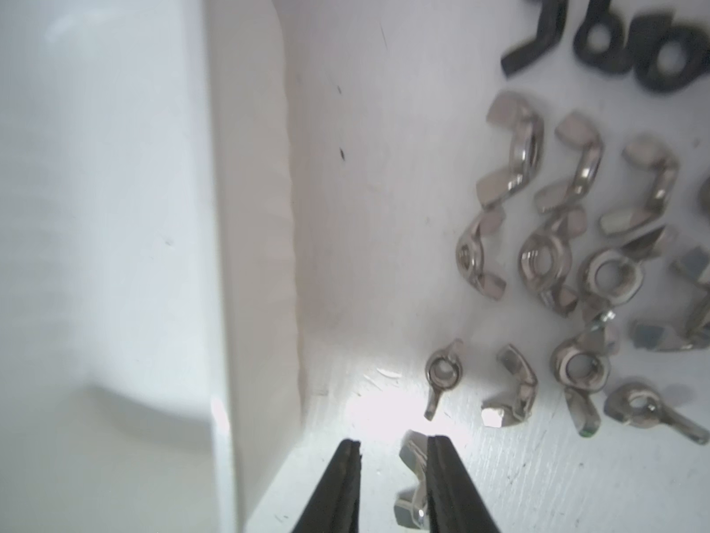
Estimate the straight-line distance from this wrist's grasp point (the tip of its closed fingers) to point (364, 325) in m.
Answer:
0.049

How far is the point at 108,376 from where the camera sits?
0.161 m

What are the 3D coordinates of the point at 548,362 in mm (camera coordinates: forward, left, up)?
(119, -78, -36)

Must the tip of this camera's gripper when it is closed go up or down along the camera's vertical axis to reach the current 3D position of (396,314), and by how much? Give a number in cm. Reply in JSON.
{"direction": "up", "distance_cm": 3.3}

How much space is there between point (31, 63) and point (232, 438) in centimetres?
20.2

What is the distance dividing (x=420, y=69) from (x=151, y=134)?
0.127 meters

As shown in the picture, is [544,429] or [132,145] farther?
[132,145]

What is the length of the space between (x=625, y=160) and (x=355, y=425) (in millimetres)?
147

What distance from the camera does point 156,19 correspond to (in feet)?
0.456

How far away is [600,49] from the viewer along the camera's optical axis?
104 mm

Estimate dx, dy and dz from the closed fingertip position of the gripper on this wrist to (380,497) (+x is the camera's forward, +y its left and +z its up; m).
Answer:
(0.046, -0.005, -0.050)

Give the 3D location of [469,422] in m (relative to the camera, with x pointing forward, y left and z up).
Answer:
(0.128, -0.050, -0.063)

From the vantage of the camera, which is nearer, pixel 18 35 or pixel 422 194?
pixel 422 194

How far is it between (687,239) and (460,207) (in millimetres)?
79

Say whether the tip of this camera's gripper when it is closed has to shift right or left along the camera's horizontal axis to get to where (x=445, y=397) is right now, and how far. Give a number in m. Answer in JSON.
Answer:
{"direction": "right", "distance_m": 0.033}

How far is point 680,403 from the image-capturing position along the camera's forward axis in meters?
0.110

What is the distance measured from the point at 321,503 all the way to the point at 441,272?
88 mm

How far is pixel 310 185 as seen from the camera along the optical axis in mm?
132

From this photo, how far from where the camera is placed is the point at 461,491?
0.064 m

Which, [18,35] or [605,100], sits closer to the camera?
[605,100]

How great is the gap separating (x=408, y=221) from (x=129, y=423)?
0.580ft

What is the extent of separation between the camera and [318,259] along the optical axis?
0.135 metres

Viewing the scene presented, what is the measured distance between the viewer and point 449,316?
12.5cm

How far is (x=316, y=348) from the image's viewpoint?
0.455 ft

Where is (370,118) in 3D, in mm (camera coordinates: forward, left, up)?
(125, -7, 57)
